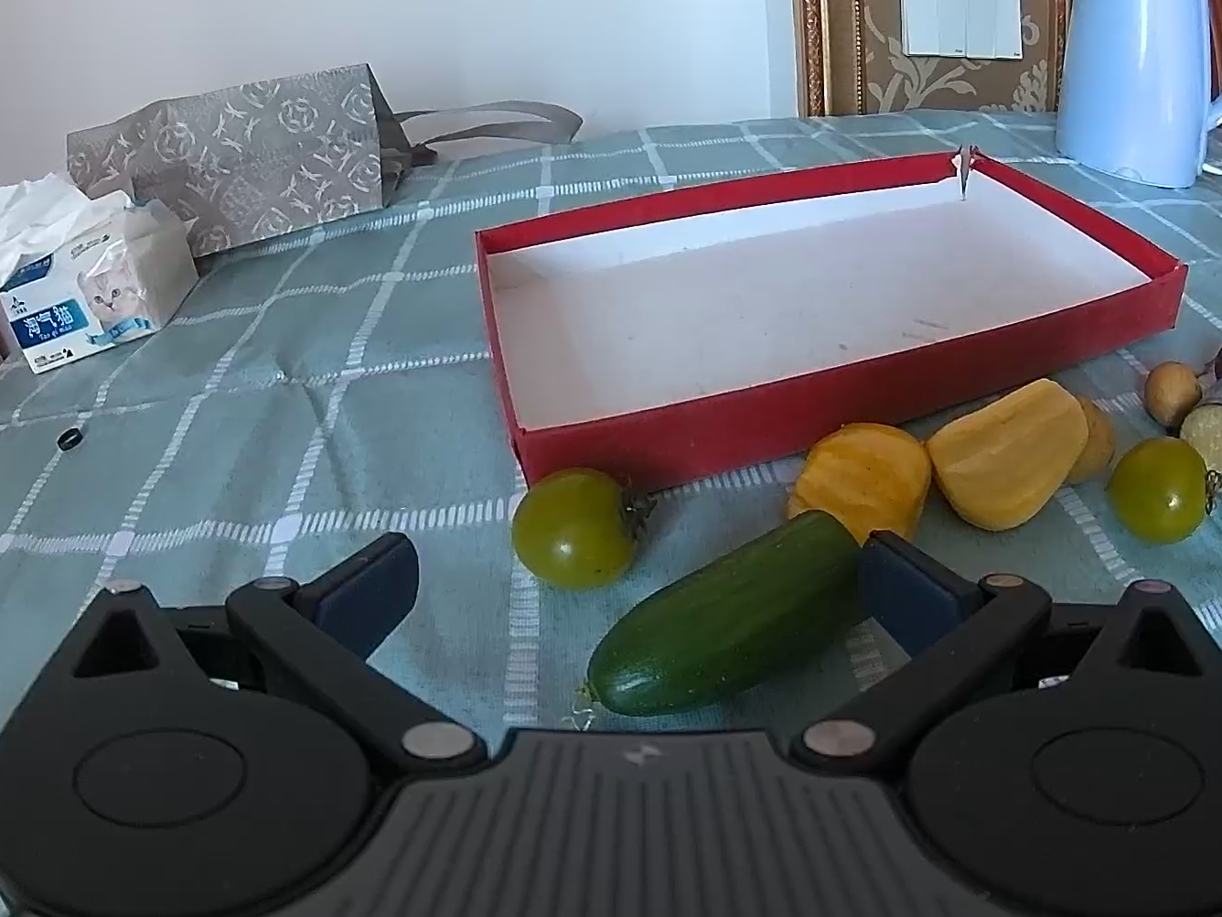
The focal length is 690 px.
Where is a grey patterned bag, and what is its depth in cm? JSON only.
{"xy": [237, 165], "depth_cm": 45.4}
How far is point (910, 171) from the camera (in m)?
0.398
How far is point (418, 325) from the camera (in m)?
0.339
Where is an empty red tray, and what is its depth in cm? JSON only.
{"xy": [841, 398], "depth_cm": 21.7}
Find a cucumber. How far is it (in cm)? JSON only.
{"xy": [731, 631], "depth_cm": 14.3}
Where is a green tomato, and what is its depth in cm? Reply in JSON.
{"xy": [575, 528], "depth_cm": 17.7}
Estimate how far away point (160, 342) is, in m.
0.363
